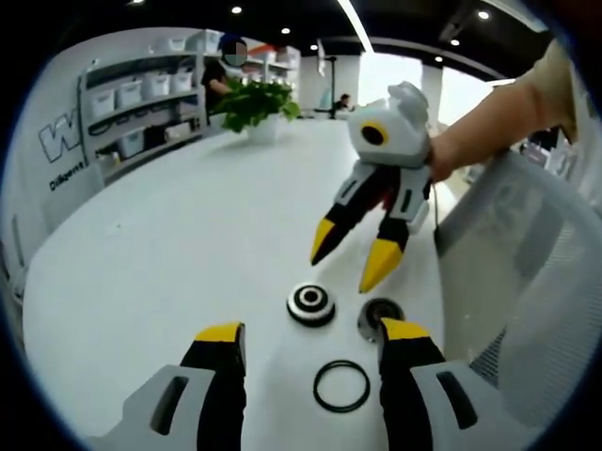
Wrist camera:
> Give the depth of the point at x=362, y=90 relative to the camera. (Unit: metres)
roughly 3.955 metres
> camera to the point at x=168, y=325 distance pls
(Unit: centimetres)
roughly 15.5 centimetres
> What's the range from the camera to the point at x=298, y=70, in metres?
roughly 3.540 metres
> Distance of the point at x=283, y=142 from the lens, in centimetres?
roughly 77.4 centimetres
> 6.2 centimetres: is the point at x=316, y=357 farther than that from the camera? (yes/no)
yes
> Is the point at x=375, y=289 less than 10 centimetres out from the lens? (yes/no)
no
